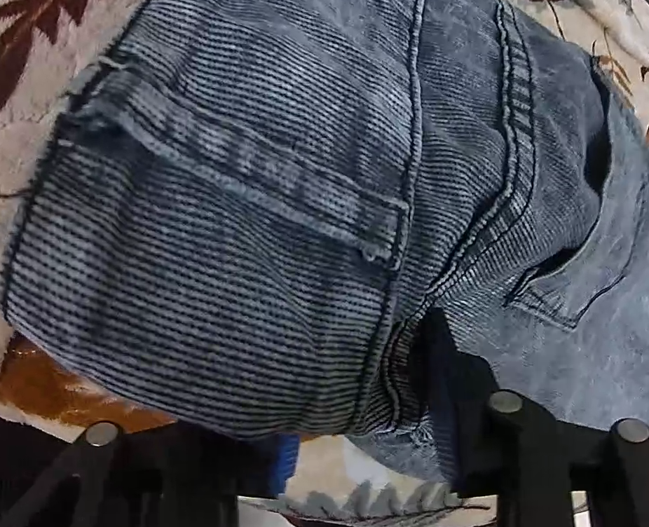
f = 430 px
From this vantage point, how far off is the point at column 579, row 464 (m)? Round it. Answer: 0.07
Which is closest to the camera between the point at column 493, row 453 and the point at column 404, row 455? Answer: point at column 493, row 453
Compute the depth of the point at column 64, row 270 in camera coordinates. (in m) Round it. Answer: 0.07
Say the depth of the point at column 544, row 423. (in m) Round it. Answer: 0.07
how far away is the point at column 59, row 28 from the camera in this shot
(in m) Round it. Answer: 0.10
